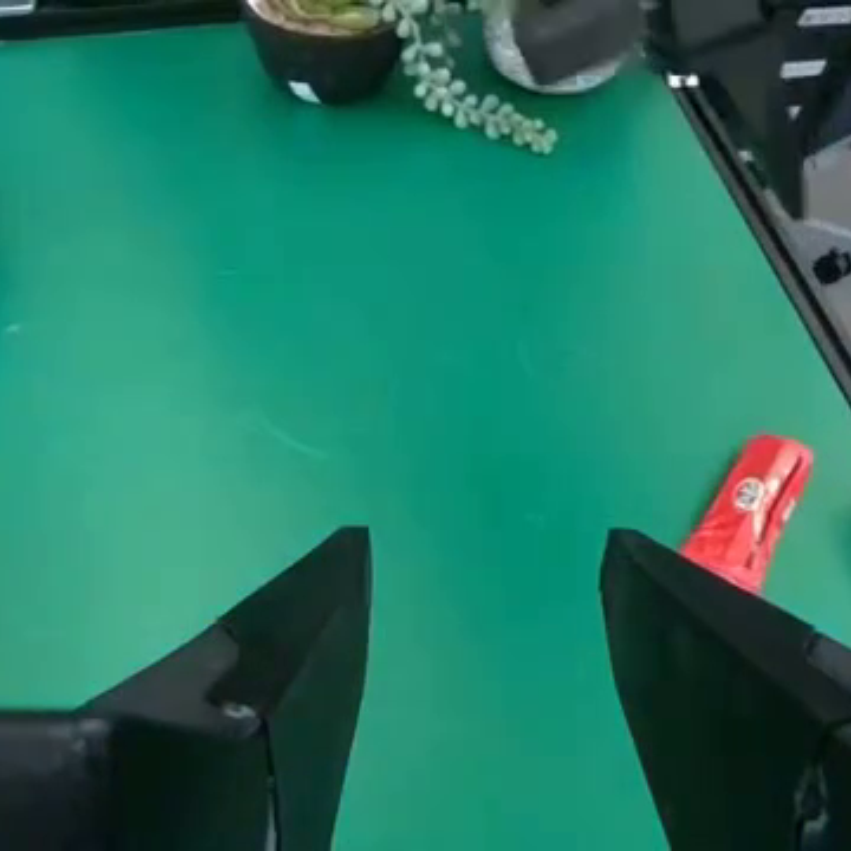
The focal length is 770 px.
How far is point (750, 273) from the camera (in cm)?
40.9
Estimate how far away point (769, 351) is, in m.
0.383
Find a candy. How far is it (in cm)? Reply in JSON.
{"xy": [745, 511], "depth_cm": 31.8}
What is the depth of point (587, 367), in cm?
37.5
